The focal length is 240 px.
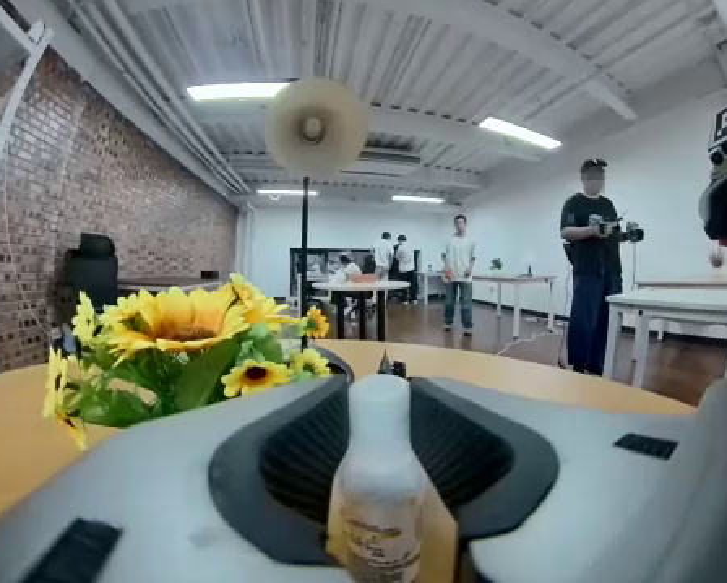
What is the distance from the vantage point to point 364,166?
12.117 feet

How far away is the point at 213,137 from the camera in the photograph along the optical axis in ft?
10.028

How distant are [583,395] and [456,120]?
363.4cm

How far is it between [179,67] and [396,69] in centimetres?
234.2

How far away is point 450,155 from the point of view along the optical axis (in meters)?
3.838

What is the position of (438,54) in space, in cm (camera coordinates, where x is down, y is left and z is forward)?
(-227.2, -72.9, 164.3)

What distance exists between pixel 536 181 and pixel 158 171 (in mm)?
5694

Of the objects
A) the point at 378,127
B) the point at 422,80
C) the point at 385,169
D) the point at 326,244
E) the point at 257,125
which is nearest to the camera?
the point at 422,80

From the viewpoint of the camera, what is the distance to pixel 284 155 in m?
0.308

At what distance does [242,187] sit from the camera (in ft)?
14.402

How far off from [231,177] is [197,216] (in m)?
0.992

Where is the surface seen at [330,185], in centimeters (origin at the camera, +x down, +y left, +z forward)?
(-234.2, 76.4, 511.5)

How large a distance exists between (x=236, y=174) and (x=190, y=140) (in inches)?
52.93

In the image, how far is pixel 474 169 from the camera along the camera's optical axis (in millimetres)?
4480

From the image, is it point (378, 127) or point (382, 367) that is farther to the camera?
point (378, 127)

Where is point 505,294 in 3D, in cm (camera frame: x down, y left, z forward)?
(13.4, -284.1, 452.7)

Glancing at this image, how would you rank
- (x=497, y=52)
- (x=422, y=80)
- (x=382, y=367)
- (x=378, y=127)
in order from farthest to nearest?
(x=378, y=127) → (x=422, y=80) → (x=497, y=52) → (x=382, y=367)

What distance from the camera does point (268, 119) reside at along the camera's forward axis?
0.830 feet

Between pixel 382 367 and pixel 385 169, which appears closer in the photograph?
pixel 382 367

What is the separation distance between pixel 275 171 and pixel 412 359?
15.249 feet

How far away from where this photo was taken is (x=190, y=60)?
150.8 cm

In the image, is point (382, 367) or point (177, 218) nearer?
point (382, 367)

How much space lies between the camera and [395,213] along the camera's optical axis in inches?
214.77
